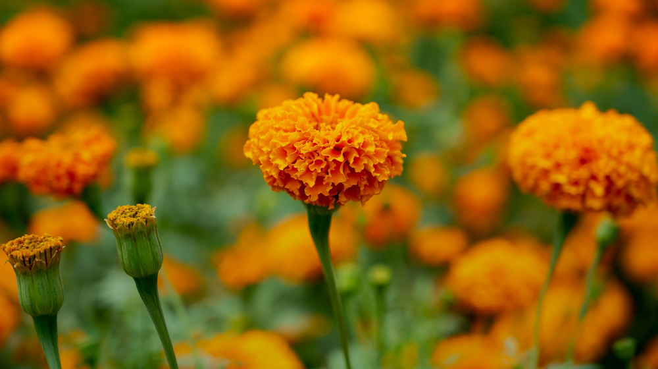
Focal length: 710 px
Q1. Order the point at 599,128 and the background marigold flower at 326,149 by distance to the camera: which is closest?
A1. the background marigold flower at 326,149

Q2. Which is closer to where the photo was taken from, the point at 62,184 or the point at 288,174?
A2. the point at 288,174

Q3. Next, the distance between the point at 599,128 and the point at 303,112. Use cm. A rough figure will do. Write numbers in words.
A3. fifteen centimetres

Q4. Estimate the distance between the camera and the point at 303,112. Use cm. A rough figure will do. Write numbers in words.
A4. twenty-nine centimetres

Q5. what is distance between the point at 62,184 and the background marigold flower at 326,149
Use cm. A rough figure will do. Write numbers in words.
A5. fifteen centimetres

